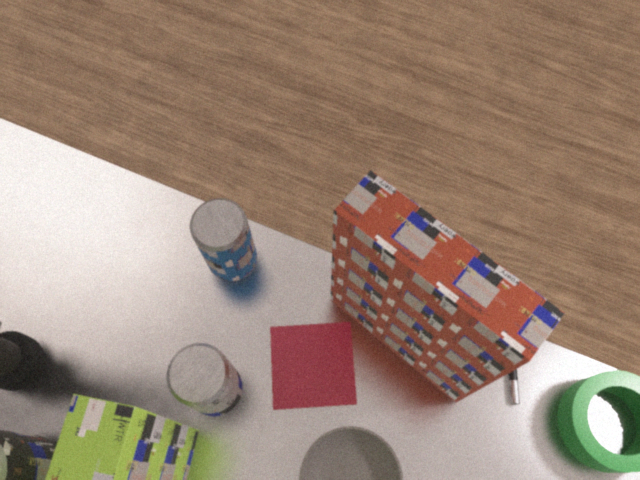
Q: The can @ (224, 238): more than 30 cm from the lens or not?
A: yes
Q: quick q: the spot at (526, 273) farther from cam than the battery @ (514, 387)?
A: yes
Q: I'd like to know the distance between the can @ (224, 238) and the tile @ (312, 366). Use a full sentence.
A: The vector from the can @ (224, 238) to the tile @ (312, 366) has a length of 19.8 cm.
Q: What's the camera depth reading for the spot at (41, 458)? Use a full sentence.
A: The spot at (41, 458) lies at roughly 67.2 cm from the camera.
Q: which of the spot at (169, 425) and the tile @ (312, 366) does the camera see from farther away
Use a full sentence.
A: Of the spot at (169, 425) and the tile @ (312, 366), the one sitting further away is the tile @ (312, 366).
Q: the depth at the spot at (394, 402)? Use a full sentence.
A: Measured from the camera, the spot at (394, 402) is 75.3 cm away.
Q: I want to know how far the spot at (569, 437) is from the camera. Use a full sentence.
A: The range from the camera to the spot at (569, 437) is 71.5 cm.
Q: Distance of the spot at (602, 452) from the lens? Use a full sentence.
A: From where the picture was taken, the spot at (602, 452) is about 68.6 cm away.
